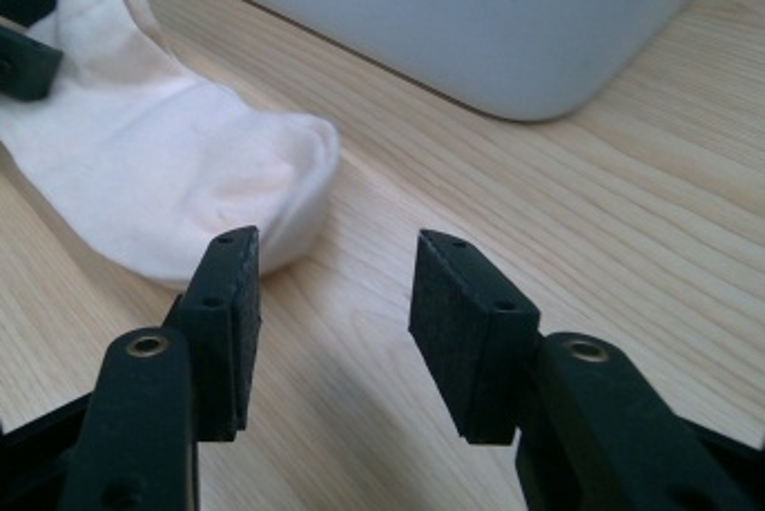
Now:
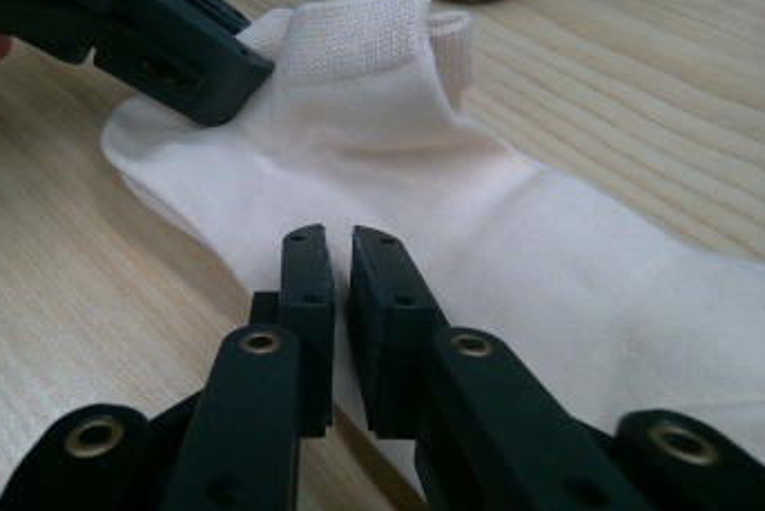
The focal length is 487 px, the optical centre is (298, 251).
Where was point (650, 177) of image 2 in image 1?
[707, 302]
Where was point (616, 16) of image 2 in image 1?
[665, 138]
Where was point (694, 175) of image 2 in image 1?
[752, 302]
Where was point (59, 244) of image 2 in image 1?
hidden
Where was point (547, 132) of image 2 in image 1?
[604, 254]
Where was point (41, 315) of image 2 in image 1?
hidden
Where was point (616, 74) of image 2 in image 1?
[668, 196]
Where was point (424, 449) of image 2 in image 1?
on the gripper
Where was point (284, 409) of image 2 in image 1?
on the gripper
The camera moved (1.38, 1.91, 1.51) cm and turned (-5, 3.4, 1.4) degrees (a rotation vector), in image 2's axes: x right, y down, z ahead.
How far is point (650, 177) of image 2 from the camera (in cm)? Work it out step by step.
In image 1: (707, 302)
Lens distortion: small
Without the rotation = (707, 302) rotated by (5, -3.4, -1.4) degrees = (659, 249)
Parallax in y = 249 − 177 = 72 px
Pixels from centre = 249 − 251 = -2 px
Depth = (focal length × move down − pixels from centre × move ahead) / parallax = (487 × 1.91 − (-2) × 1.51) / 72 = (930.17 − (-3.02)) / 72 = 933.19 / 72 = 13.0 cm
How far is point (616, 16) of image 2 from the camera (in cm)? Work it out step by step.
In image 1: (665, 138)
Lens distortion: small
Without the rotation = (665, 138) rotated by (5, -3.4, -1.4) degrees = (627, 89)
Parallax in y = 89 − 16 = 73 px
Pixels from centre = 89 − 251 = -162 px
Depth = (focal length × move down − pixels from centre × move ahead) / parallax = (487 × 1.91 − (-162) × 1.51) / 73 = (930.17 − (-244.62)) / 73 = 1174.79 / 73 = 16.1 cm
